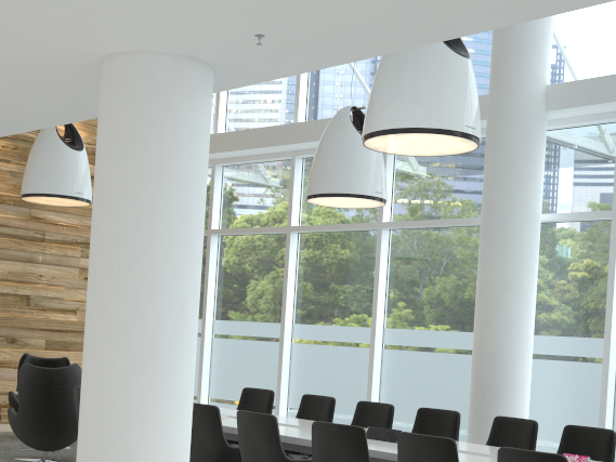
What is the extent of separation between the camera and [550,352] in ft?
37.2

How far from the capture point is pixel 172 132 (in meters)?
5.35

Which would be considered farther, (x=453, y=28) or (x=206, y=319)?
(x=206, y=319)

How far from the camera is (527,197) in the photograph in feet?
36.0

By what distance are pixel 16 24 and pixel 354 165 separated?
563 centimetres

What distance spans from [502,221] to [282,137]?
3.97 metres

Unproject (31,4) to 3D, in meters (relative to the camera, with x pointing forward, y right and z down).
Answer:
(4.68, -1.33, -1.09)

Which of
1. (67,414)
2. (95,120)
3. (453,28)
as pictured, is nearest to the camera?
(453,28)

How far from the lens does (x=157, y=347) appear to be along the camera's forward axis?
205 inches

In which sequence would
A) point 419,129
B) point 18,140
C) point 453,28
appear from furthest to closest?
point 18,140, point 419,129, point 453,28

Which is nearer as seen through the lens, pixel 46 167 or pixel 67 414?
pixel 67 414

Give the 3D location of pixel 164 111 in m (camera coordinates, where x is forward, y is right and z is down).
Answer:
(5.35, -0.80, -0.65)

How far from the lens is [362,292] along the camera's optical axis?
43.4ft

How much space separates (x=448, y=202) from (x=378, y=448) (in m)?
5.47

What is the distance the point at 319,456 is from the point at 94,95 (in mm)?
3066

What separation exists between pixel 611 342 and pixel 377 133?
4.89 metres

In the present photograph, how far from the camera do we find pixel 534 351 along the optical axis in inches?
452

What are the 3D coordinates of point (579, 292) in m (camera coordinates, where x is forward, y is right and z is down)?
(11.21, 3.07, 0.72)

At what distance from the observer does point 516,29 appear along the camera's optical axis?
1118 cm

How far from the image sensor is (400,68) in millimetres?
7190

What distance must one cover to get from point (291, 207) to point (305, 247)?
0.61 metres

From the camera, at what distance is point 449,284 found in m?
12.4
